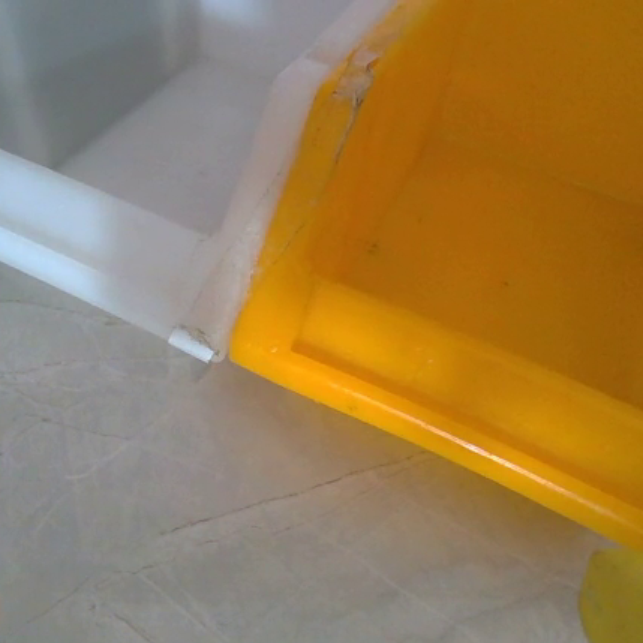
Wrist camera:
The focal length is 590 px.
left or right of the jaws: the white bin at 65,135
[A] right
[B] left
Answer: B
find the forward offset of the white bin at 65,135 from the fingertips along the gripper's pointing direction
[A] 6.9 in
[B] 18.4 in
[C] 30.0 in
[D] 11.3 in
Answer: A
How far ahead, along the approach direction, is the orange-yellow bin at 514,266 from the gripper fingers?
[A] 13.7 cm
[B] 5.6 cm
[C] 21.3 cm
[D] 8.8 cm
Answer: A
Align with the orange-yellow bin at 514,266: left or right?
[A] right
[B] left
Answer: A
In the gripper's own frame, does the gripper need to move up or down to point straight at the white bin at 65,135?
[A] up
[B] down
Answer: A
